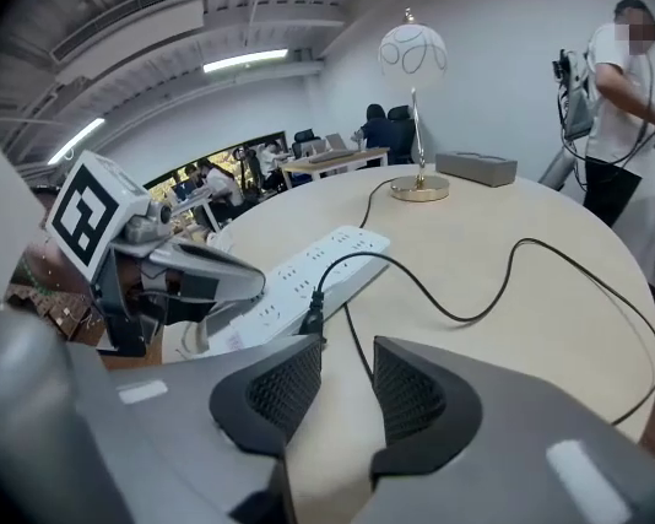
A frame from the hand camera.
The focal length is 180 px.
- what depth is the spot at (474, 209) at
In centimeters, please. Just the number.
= 28.4
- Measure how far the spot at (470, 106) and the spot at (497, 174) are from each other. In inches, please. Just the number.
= 57.6
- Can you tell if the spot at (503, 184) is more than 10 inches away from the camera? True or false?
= true
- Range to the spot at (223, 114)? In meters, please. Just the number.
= 2.473
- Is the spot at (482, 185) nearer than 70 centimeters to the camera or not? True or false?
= true
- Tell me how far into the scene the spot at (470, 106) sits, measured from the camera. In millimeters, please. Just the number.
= 961
